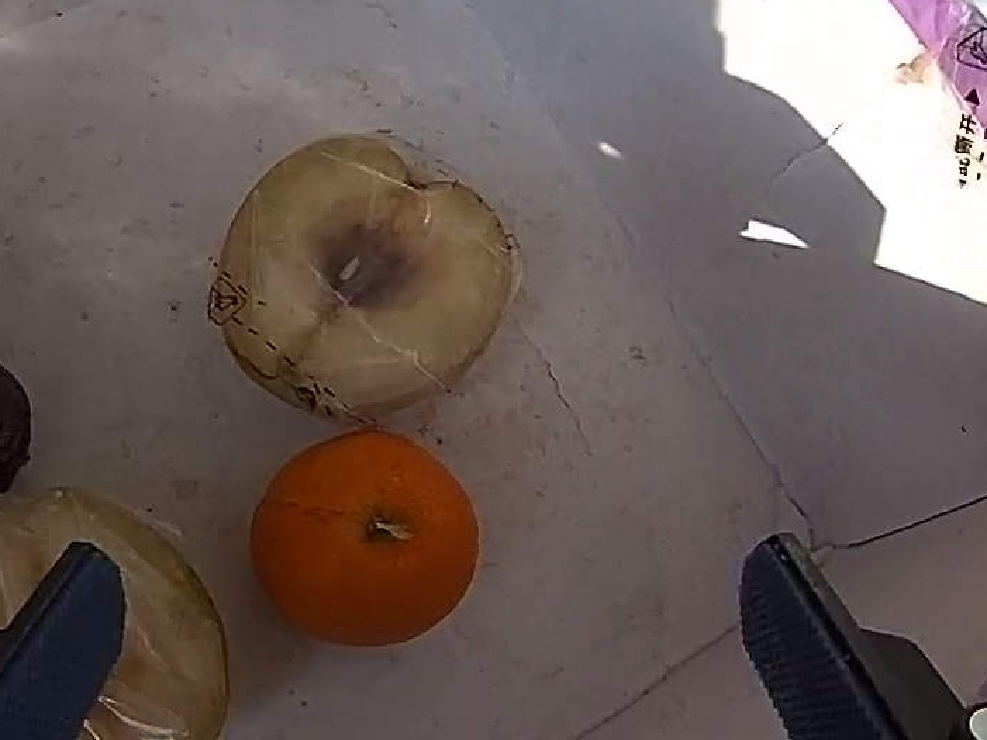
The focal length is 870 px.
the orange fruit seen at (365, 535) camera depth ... 15.8cm
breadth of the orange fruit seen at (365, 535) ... 4.4cm
